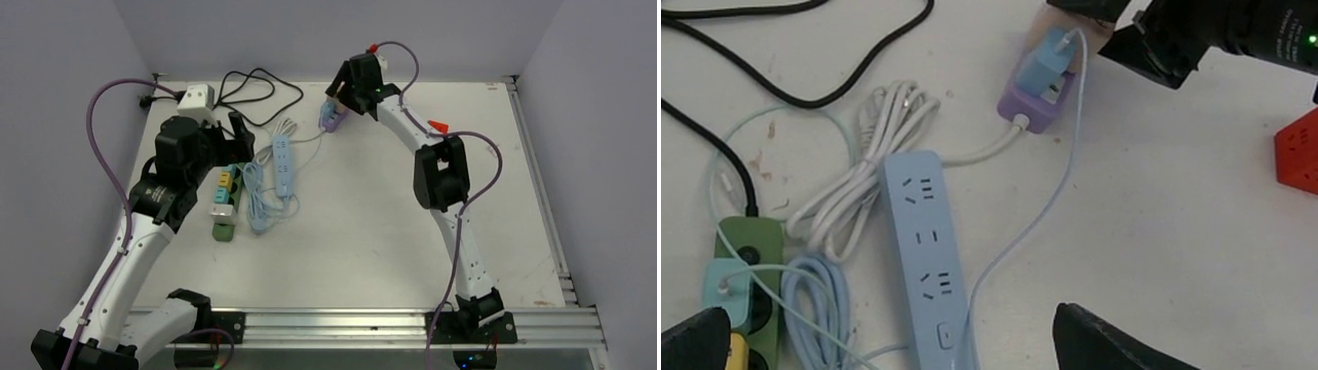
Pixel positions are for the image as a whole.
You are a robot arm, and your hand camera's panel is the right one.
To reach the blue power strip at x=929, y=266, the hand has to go right.
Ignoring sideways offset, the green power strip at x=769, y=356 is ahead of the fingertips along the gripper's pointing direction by 97 millimeters.
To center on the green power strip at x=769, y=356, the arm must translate left.
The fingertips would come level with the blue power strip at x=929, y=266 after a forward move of 161 millimeters.
